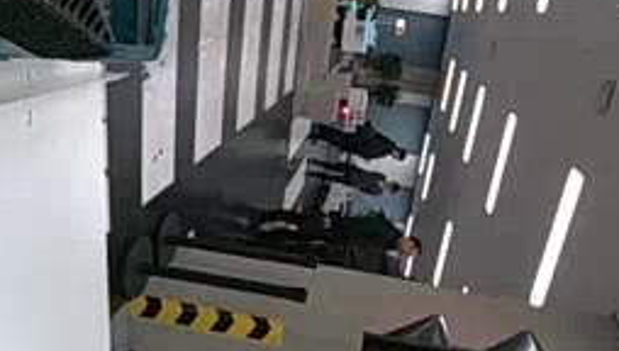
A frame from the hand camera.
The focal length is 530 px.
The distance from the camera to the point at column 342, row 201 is 11.447 metres.
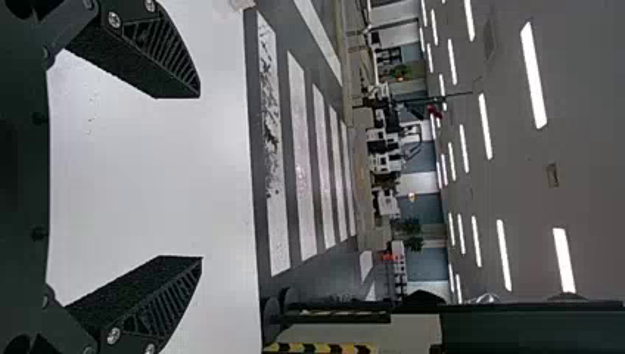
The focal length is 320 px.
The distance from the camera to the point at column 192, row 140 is 0.534 metres.
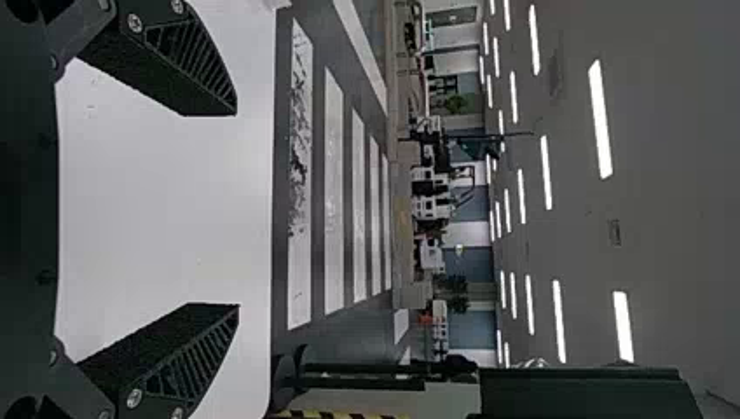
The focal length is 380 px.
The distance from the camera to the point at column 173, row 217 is 0.478 metres.
